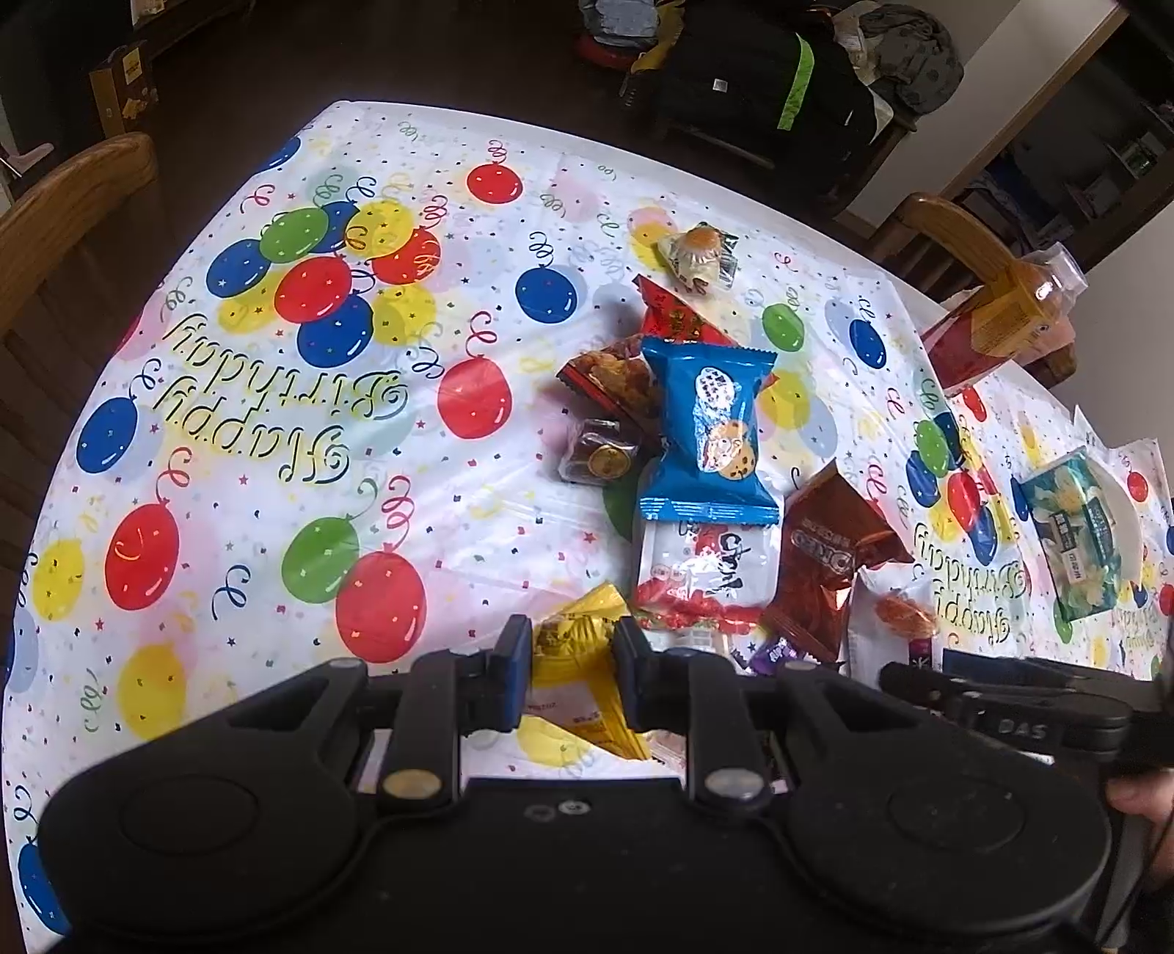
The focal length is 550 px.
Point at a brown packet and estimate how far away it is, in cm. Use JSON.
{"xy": [833, 534], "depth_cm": 26.4}
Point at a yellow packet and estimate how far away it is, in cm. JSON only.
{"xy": [572, 674], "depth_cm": 15.0}
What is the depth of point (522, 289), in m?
0.314
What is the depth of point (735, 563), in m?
0.256
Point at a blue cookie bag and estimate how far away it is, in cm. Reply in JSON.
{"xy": [703, 481], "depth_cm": 23.2}
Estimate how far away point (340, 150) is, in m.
0.317
